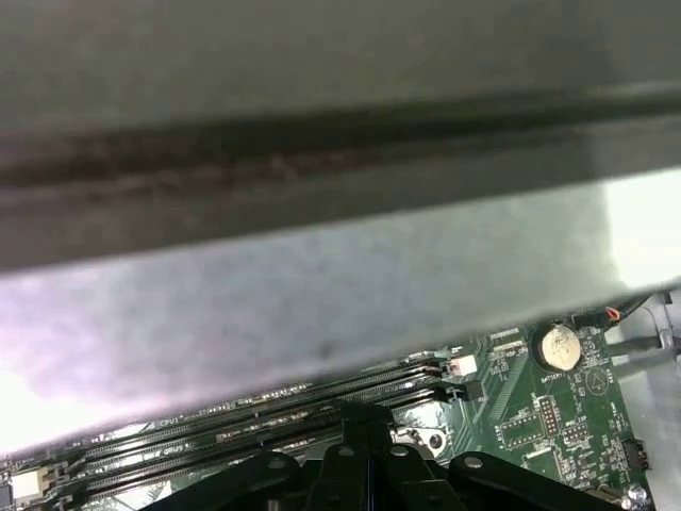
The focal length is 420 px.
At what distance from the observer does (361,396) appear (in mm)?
172

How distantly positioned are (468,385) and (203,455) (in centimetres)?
10.2

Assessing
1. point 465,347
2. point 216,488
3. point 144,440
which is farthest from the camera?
point 465,347

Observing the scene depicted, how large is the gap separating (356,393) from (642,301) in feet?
0.517

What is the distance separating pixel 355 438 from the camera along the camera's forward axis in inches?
4.83

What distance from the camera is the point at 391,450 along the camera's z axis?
0.373ft

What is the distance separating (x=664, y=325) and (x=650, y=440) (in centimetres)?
6.2

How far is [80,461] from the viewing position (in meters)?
0.140

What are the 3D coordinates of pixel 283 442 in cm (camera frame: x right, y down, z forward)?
(-2.1, 6.8, 15.8)

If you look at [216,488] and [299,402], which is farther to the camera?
[299,402]

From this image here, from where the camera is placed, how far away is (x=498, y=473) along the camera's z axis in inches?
4.05

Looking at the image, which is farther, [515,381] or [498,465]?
[515,381]

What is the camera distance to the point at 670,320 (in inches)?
9.02

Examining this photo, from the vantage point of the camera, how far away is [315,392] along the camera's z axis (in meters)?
0.164

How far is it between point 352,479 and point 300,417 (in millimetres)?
69

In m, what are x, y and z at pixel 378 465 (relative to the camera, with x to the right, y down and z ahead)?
(0.010, 0.052, 0.106)

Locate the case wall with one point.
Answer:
(319,266)

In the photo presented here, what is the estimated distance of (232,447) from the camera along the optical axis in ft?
0.505
